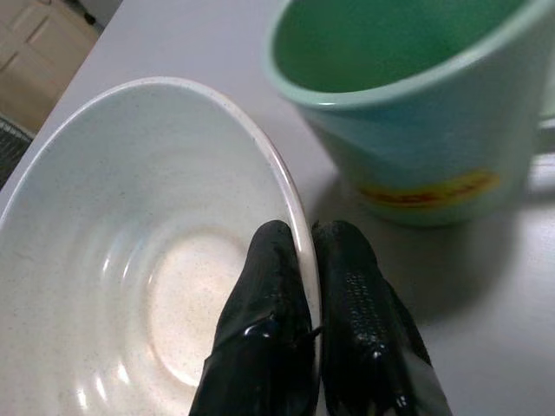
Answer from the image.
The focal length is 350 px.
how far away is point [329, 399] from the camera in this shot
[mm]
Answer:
around 64mm
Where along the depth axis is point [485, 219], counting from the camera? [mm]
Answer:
around 126mm
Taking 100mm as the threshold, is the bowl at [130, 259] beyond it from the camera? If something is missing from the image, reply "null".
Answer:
yes
